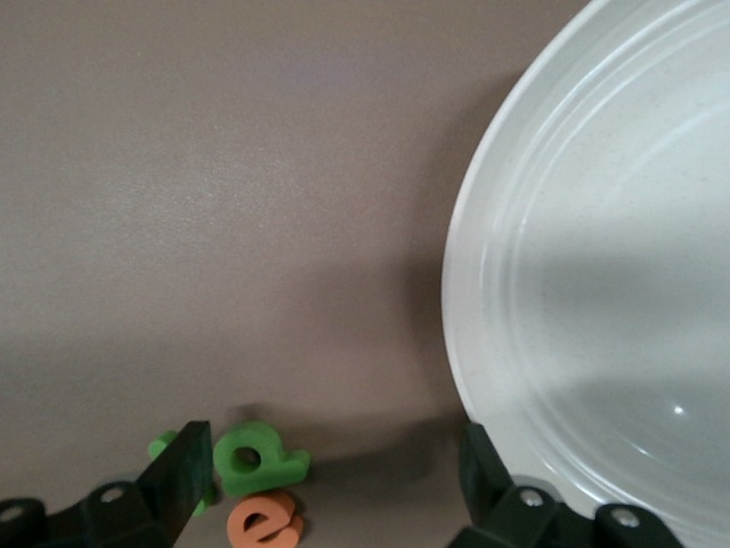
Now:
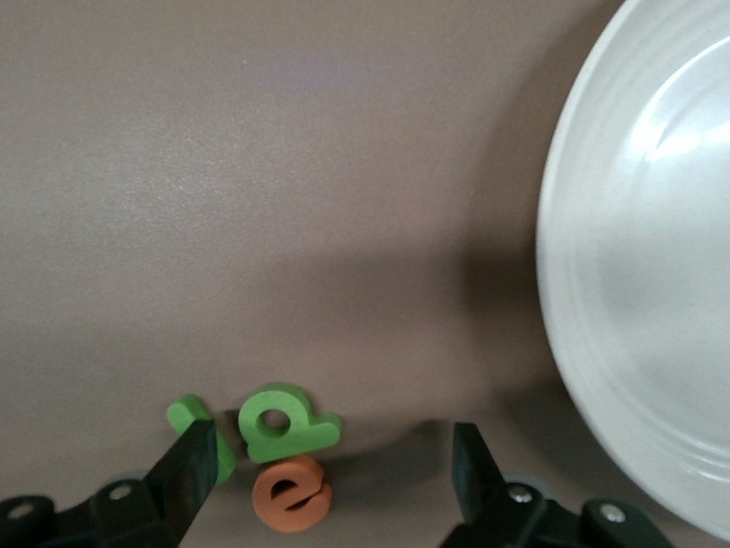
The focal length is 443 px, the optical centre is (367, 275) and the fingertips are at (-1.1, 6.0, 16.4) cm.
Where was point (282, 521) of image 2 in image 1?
out of view
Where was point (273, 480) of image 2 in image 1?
[245, 513]
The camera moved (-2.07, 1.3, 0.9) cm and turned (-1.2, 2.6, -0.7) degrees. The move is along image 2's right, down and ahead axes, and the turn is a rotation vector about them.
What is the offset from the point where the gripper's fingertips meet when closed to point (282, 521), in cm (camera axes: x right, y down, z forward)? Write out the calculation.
Same point in image 1: out of view, so can't triangulate
Depth ≈ 15.4 cm
Right of the camera = (x − centre x) × depth ÷ focal length = (282 − 367) × 15.4 ÷ 443 = -3.0 cm
Down from the camera = (y − centre y) × depth ÷ focal length = (521 − 275) × 15.4 ÷ 443 = 8.6 cm
From the fingertips = (right, down, depth) − fingertips = (-3.0, 8.6, 15.4) − (-1.1, 6.0, 16.4) = (-1.9, 2.6, -1.0) cm
Is that point where the fingertips would close? no
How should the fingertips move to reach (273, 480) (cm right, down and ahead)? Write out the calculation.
Same point in image 1: (245, 513)
Lens distortion: small
Without the rotation = (245, 513) rotated by (1.2, -2.6, 0.7) degrees = (222, 503)
Disparity in x = 222 − 273 = -51 px
Pixels from centre = 222 − 367 = -145 px
Depth = (focal length × move right − pixels from centre × move ahead) ÷ disparity = (443 × (-2.07) − (-145) × 0.9) ÷ (-51) = (-917.01 − (-130.5)) ÷ (-51) = -786.51 ÷ (-51) = 15.4 cm
Right of the camera = (x − centre x) × depth ÷ focal length = (273 − 367) × 15.4 ÷ 443 = -3.3 cm
Down from the camera = (y − centre y) × depth ÷ focal length = (480 − 275) × 15.4 ÷ 443 = 7.1 cm
From the fingertips = (right, down, depth) − fingertips = (-3.3, 7.1, 15.4) − (-1.1, 6.0, 16.4) = (-2.2, 1.1, -1.0) cm
Is that point where the fingertips would close? maybe
